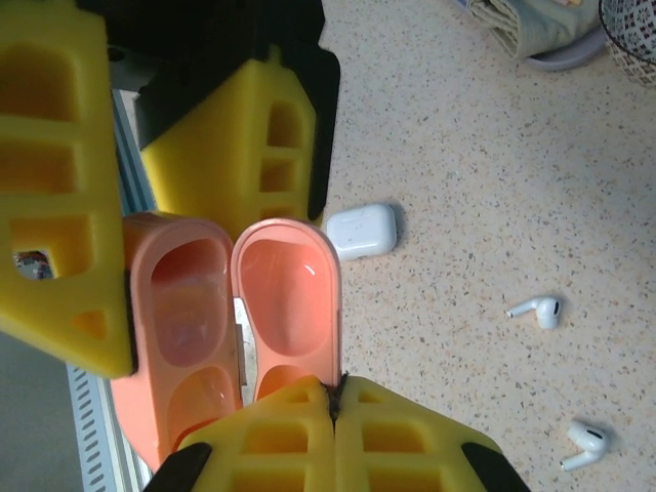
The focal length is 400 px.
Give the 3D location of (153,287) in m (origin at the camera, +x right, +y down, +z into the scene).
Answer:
(-0.032, 0.007, 0.073)

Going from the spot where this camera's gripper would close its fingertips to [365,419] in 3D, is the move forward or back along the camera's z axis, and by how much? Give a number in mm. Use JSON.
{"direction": "back", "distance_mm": 24}

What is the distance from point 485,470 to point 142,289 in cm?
6.0

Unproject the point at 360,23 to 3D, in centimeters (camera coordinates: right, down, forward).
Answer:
(3.3, -24.6, 43.2)

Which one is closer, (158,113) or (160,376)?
(160,376)

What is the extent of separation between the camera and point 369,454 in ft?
0.191

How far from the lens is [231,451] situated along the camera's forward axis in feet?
0.197

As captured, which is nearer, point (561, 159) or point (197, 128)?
point (197, 128)

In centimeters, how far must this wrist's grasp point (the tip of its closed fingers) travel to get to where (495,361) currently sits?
22.3

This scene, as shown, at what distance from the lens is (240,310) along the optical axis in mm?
85

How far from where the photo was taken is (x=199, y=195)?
0.091 metres

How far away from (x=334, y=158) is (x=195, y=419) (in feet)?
1.088

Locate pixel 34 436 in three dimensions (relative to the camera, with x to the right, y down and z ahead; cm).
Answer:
(-33.1, 20.8, 44.5)

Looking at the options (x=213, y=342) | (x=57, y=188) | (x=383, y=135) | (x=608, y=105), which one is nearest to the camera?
(x=57, y=188)

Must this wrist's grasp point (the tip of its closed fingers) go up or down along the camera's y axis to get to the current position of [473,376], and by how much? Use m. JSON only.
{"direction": "down", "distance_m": 0.055}

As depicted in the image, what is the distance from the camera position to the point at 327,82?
9.0 cm

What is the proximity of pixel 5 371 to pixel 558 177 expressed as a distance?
0.640 meters

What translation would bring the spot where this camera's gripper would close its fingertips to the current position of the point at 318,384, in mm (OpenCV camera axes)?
(-4, -7, -10)

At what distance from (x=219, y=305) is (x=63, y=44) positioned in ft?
0.168

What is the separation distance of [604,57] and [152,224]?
14.90 inches

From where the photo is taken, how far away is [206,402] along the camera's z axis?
0.088 meters

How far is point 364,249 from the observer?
0.328 meters

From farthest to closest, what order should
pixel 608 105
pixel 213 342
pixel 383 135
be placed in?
pixel 383 135 → pixel 608 105 → pixel 213 342

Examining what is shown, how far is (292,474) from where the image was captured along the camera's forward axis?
0.181ft

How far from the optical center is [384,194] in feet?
1.166

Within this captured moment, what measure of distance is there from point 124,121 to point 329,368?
23.30 inches

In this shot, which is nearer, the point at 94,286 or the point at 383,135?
the point at 94,286
